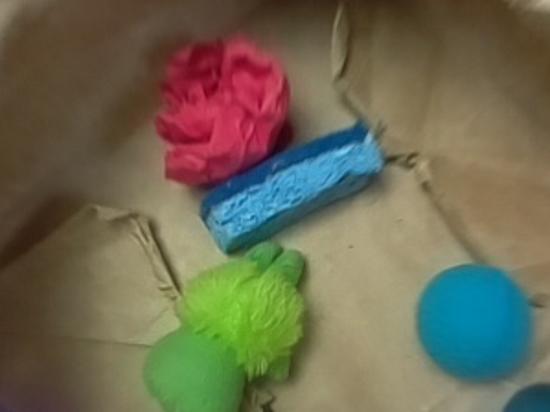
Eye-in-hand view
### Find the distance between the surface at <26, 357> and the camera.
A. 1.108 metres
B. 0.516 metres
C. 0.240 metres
C.

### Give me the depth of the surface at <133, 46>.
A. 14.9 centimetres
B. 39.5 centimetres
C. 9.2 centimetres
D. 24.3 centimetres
D.

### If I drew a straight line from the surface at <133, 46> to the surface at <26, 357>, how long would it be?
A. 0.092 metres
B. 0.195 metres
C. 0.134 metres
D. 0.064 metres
C.

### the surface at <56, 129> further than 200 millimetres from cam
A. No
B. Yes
B.

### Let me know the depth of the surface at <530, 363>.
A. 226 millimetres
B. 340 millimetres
A.

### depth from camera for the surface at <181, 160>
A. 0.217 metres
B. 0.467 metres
A.

